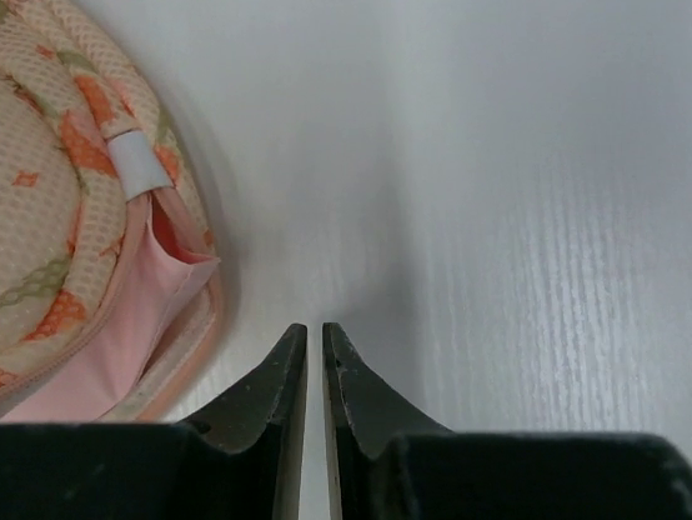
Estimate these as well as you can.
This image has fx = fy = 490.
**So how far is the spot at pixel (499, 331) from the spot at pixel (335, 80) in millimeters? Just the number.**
97

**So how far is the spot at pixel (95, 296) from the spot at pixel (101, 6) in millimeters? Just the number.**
117

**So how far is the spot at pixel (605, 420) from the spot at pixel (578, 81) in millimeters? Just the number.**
102

